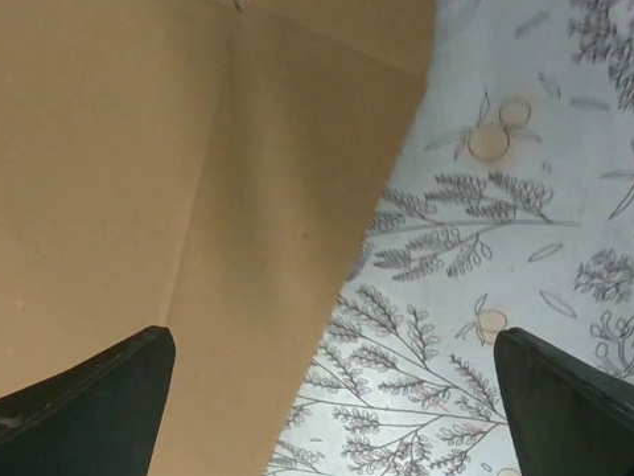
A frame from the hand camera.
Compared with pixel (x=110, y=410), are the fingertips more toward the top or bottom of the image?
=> The fingertips are nearer the top of the image than pixel (x=110, y=410).
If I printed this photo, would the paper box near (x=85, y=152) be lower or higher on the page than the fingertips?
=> The paper box near (x=85, y=152) is higher in the photo.
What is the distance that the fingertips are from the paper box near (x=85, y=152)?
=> The fingertips are 5 inches from the paper box near (x=85, y=152).
